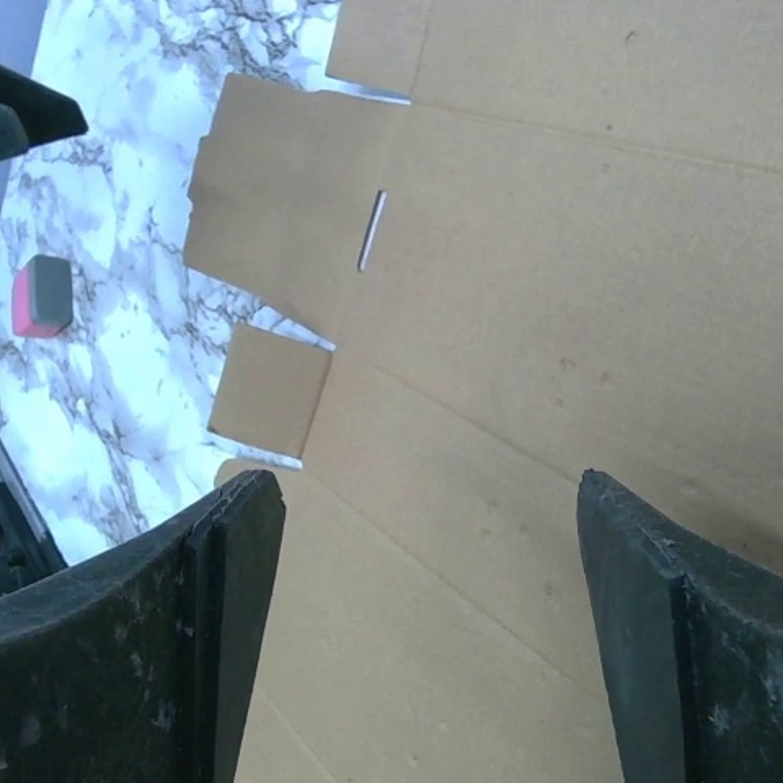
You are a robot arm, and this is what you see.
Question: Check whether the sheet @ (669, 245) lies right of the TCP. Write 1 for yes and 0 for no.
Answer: 1

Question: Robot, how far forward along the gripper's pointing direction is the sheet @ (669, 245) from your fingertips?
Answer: 6.7 cm.

